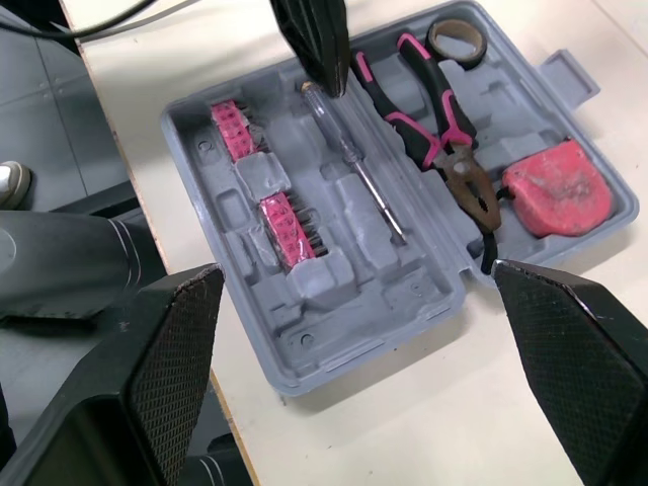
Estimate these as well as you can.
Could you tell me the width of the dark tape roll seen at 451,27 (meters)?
0.044 m
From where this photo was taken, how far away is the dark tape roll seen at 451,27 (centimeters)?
29.5 cm
